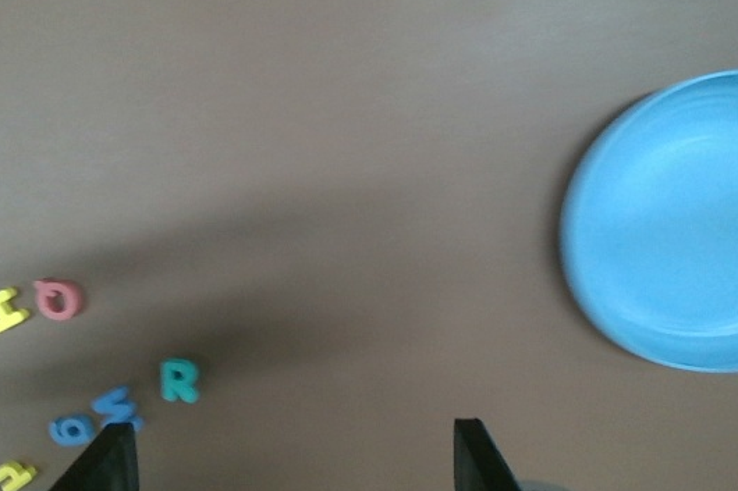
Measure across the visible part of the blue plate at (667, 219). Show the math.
Physical span: about 18.2 cm
Edge pixels: (667, 89), (667, 365)
Span in pixels = 365 - 89 = 276 px
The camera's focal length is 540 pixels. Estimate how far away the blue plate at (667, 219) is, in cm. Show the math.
Depth = focal length * physical span / span in pixels = 540 * 18.2 / 276 = 35.6 cm
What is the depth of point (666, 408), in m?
0.39
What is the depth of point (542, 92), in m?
0.36
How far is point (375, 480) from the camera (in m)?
0.43
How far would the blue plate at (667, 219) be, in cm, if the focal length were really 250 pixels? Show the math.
Depth = focal length * physical span / span in pixels = 250 * 18.2 / 276 = 16.5 cm
